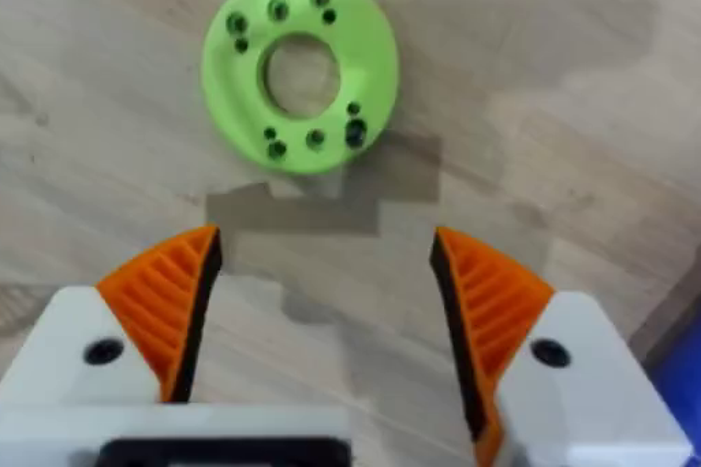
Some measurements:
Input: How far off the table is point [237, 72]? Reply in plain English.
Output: Its height is 0.8in.
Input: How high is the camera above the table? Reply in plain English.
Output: The camera is at 9.9in.
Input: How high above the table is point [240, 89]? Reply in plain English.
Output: It's 0.7in up.
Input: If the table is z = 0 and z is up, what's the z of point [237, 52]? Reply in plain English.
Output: Its height is 0.7in.
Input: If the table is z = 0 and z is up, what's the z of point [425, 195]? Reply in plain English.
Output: It's 0.0in up.
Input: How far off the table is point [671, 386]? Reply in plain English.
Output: It's 0.8in up.
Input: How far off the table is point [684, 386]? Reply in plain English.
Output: Its height is 1.0in.
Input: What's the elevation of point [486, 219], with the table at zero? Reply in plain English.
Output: It's 0.0in up.
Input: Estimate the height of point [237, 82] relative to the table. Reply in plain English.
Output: It's 0.8in up.
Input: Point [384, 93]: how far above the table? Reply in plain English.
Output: It's 0.7in up.
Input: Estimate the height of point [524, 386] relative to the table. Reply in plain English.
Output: It's 7.5in up.
